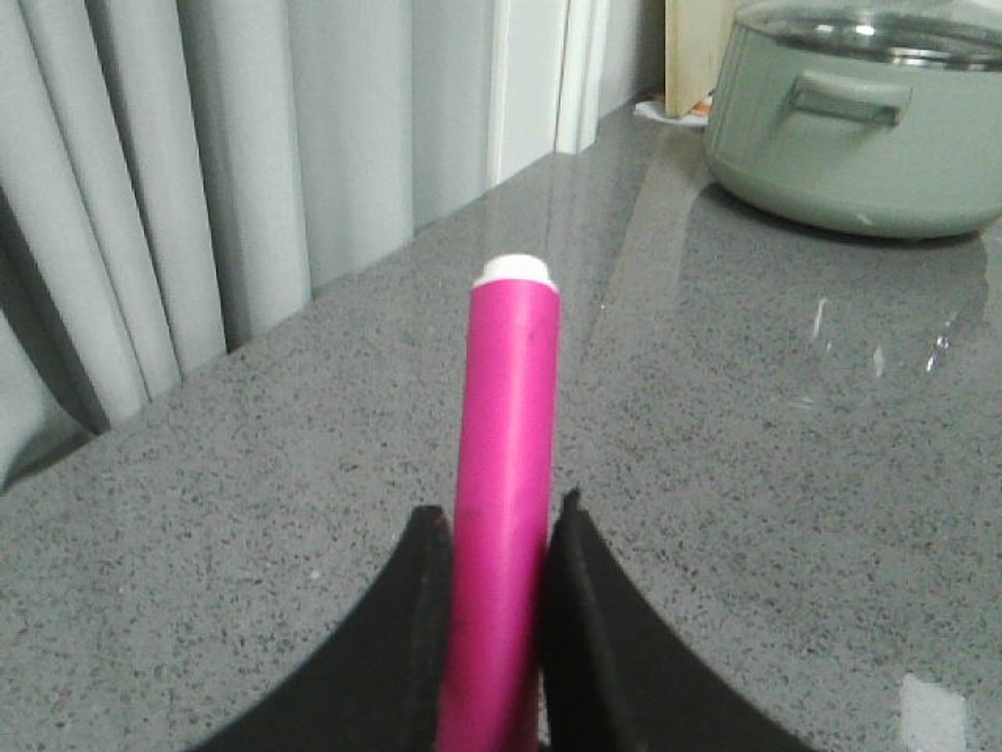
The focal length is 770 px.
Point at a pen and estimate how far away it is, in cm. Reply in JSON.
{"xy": [504, 517], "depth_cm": 10.8}
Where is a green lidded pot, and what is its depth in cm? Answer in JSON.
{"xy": [855, 133], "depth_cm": 51.3}
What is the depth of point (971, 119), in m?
0.494
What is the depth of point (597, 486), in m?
0.332
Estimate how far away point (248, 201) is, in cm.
41.6
